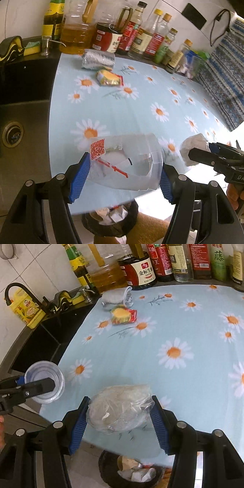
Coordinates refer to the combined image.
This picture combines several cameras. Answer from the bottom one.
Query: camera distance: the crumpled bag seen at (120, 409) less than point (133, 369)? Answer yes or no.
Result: yes
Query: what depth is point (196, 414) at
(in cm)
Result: Looks like 14.5 centimetres.
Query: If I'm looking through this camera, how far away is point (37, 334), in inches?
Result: Somewhere near 23.4 inches.
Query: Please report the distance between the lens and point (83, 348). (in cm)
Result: About 30.4 centimetres from the camera.
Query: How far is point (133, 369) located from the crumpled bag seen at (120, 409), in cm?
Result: Around 13.2 centimetres, point to point.
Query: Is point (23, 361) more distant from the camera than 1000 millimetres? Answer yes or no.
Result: no
